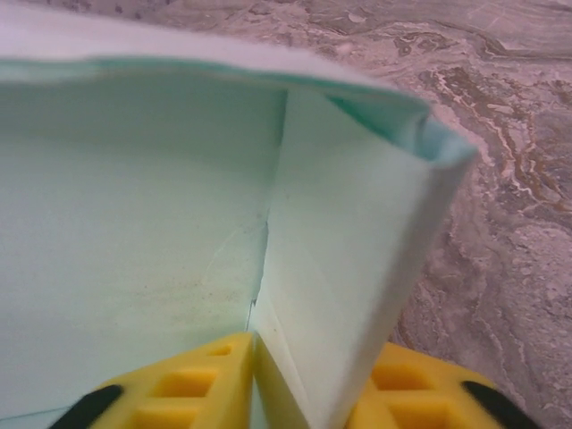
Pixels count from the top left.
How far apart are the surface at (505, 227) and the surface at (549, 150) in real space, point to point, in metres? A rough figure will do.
Estimated: 0.07m.
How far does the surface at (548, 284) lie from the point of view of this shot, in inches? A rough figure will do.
Close to 6in.
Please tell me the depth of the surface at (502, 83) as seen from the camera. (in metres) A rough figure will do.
I'd say 0.25m.
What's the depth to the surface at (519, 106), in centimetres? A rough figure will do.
Maybe 23cm.
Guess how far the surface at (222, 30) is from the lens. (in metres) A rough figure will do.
It's roughly 0.43m from the lens.
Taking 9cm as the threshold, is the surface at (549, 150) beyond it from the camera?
Yes
